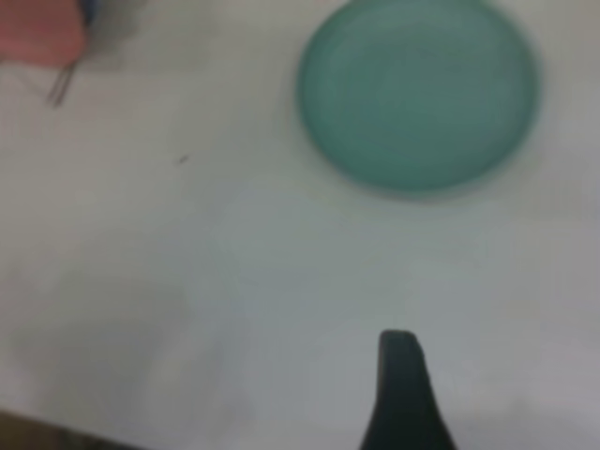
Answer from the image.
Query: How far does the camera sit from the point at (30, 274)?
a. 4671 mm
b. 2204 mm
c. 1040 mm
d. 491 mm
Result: d.
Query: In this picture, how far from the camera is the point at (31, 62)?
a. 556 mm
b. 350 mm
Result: a.
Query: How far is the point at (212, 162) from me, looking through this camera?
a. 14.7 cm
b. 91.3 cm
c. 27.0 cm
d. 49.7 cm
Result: d.
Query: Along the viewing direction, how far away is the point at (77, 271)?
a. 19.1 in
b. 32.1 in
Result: a.
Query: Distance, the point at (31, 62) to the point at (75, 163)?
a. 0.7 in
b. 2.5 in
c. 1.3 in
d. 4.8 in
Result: d.
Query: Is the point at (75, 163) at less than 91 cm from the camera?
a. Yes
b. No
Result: a.
